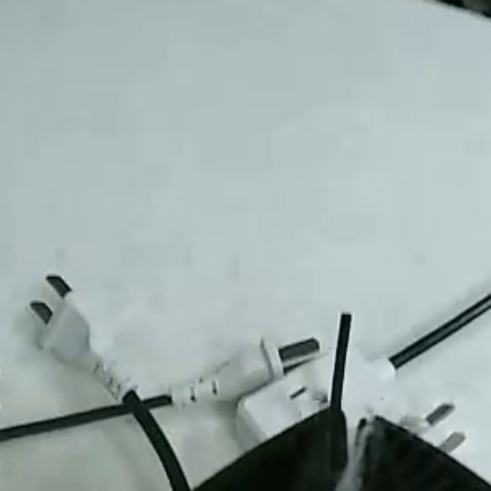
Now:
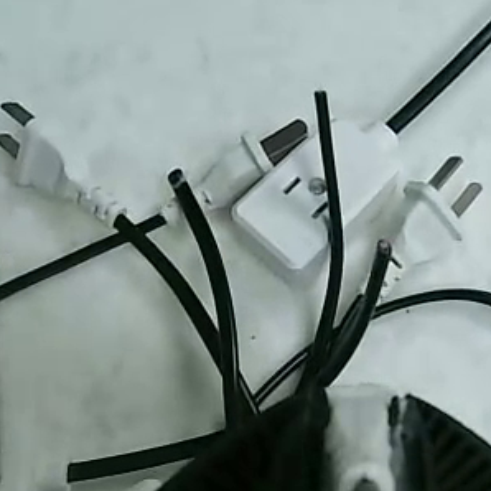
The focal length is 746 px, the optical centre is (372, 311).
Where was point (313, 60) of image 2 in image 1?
[331, 297]
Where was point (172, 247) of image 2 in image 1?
[171, 426]
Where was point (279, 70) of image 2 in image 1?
[299, 298]
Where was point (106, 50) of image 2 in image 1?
[153, 252]
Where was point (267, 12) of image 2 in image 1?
[299, 252]
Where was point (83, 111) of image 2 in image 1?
[119, 296]
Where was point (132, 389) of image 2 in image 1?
out of view
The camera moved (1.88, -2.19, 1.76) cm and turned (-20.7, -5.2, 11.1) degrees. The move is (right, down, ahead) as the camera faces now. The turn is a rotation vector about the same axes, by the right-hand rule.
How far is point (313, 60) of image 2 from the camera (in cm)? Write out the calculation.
Same point in image 1: (331, 297)
Lens distortion: small
With the camera's turn undone = (331, 297) rotated by (20.7, 5.2, -11.1) degrees = (369, 17)
Shift in x = 369 - 313 = 56 px
Pixels from centre = 369 - 372 = -3 px
Depth = (focal length · move right - pixels from centre · move ahead) / shift = (746 · 1.88 - (-3) · 1.76) / 56 = (1402.48 - (-5.28)) / 56 = 1407.76 / 56 = 25.1 cm
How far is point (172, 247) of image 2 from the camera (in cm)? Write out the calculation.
Same point in image 1: (171, 426)
Lens distortion: small
With the camera's turn undone = (171, 426) rotated by (20.7, 5.2, -11.1) degrees = (241, 185)
Shift in x = 241 - 172 = 69 px
Pixels from centre = 241 - 372 = -131 px
Depth = (focal length · move right - pixels from centre · move ahead) / shift = (746 · 1.88 - (-131) · 1.76) / 69 = (1402.48 - (-230.56)) / 69 = 1633.04 / 69 = 23.7 cm
